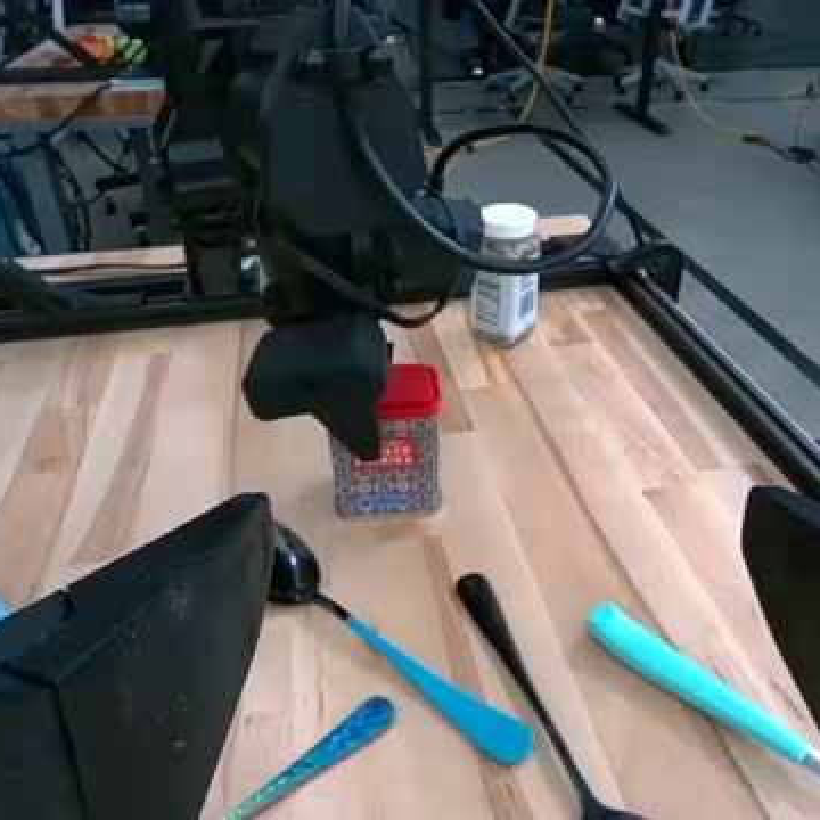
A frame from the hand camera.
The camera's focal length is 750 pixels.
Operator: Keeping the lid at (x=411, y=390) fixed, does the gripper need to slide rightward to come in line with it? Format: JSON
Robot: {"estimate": false}
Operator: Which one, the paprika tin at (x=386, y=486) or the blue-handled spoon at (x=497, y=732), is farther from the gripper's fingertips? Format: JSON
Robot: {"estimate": "paprika tin"}
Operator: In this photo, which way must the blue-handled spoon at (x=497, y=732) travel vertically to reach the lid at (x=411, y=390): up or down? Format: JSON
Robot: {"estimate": "up"}
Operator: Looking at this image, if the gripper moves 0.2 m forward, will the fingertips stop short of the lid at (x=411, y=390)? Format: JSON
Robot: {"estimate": true}
